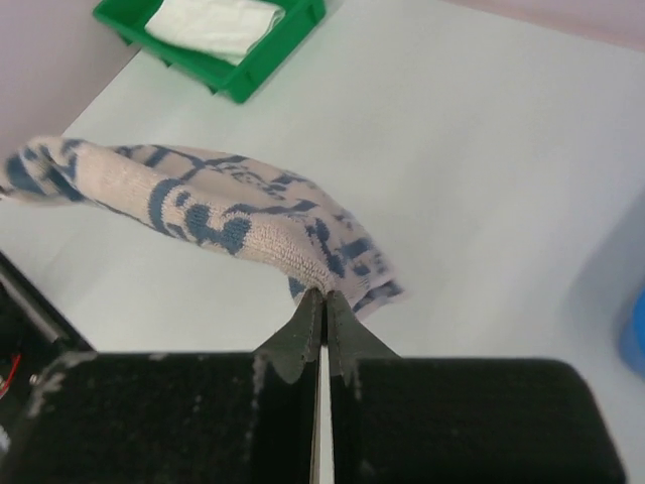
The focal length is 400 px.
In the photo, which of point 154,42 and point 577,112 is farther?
point 154,42

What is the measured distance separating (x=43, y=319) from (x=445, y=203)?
0.565 metres

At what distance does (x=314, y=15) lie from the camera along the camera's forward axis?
622 millimetres

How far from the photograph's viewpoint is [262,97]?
0.603 meters

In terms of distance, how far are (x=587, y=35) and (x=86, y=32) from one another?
84.9 cm

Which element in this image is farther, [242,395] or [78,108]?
[78,108]

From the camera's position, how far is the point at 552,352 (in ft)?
1.287

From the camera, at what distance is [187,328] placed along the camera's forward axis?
19.32 inches

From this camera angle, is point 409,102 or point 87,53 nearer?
point 409,102

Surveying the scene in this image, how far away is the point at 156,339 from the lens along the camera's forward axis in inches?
19.47

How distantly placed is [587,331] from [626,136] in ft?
0.836

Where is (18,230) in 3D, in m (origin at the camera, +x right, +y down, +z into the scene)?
(-0.484, -0.014, 0.614)

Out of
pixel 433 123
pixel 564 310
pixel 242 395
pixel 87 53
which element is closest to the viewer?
pixel 242 395

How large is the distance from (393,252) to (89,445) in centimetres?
44.6

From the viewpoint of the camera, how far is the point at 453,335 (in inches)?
16.36

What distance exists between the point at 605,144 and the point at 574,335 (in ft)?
0.804

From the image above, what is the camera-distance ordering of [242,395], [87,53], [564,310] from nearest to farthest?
[242,395] < [564,310] < [87,53]

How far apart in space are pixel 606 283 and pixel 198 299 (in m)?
0.482

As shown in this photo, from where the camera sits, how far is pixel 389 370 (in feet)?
0.129

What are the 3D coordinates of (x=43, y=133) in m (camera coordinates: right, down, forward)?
(-0.540, -0.208, 0.748)

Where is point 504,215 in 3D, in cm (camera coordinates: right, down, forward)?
(22.2, -2.9, 45.4)

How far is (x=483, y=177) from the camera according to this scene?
478 mm

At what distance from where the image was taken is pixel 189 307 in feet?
1.640
